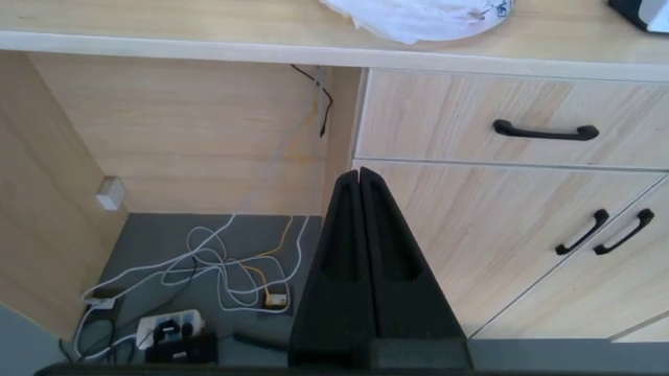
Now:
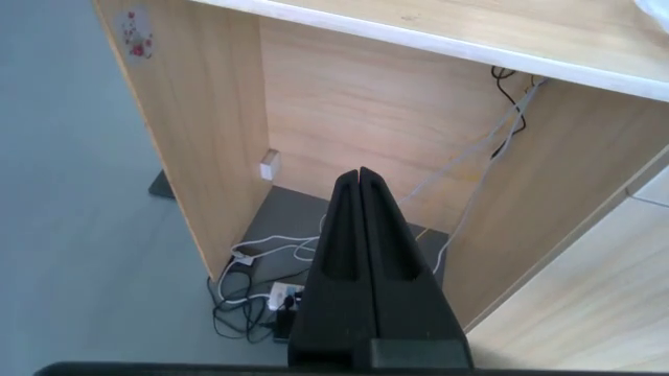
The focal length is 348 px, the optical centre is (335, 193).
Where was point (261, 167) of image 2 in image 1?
[99, 199]
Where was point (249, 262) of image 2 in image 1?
[110, 305]
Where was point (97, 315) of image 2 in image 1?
out of view
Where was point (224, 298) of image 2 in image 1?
[82, 354]
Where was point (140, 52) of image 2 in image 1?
out of view
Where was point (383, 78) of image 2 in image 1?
[184, 79]
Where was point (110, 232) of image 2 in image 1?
out of view
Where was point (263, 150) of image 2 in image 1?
[97, 180]
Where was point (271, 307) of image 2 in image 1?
[141, 347]
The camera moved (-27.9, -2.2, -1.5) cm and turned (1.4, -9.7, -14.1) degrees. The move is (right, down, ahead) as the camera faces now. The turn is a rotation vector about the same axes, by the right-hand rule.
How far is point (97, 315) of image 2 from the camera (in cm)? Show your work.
Same point in image 1: out of view, so can't triangulate
Depth ≈ 102.9 cm
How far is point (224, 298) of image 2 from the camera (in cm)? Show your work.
Same point in image 1: (82, 354)
Lens distortion: small
Without the rotation = (82, 354) rotated by (-1.4, 9.7, 14.1) degrees = (133, 293)
Disparity in x = 133 − 224 = -91 px
Pixels from centre = 133 − 335 = -202 px
Depth = (focal length × move right − pixels from centre × move ahead) ÷ disparity = (348 × (-27.9) − (-202) × (-1.5)) ÷ (-91) = (-9709.2 − 303) ÷ (-91) = -10012.2 ÷ (-91) = 110.0 cm
